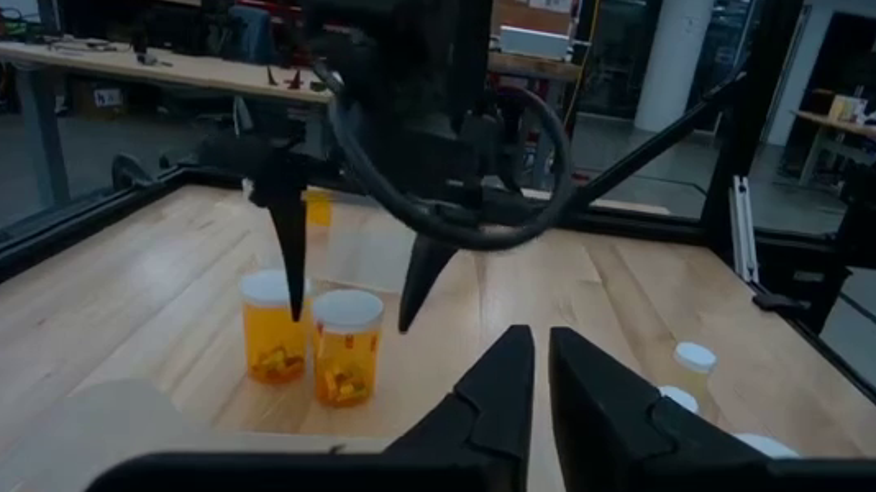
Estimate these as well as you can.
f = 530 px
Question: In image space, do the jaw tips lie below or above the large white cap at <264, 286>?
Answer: below

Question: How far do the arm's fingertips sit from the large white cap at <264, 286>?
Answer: 0.292 meters

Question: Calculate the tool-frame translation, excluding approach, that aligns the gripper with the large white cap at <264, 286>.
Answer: left by 0.167 meters, down by 0.077 meters

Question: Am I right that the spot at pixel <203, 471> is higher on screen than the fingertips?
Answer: no

